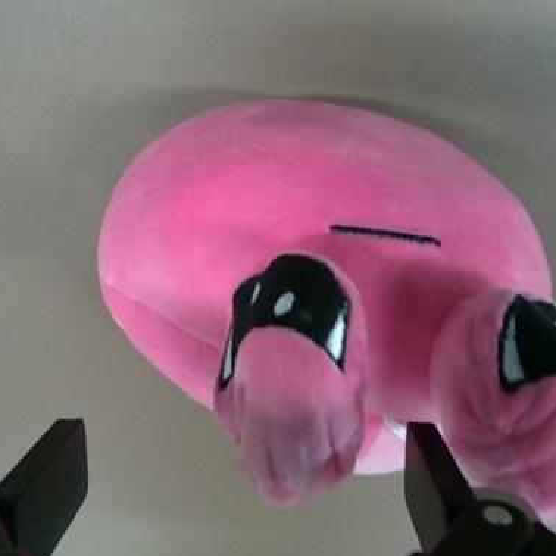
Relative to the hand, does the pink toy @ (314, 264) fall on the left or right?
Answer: Right
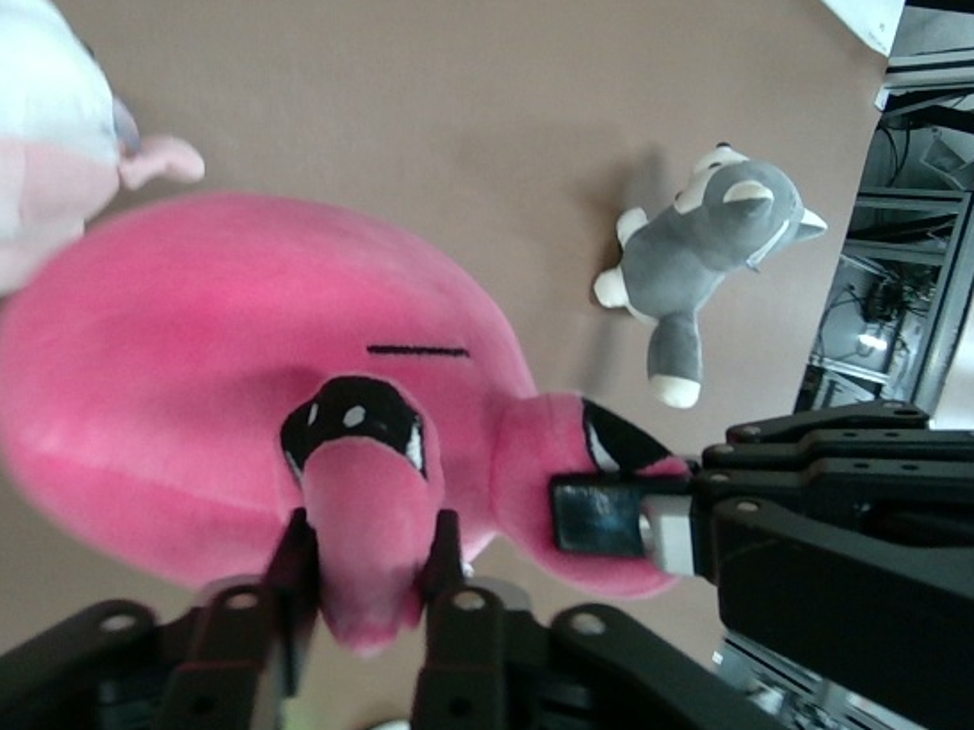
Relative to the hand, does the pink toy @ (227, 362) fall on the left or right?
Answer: Left
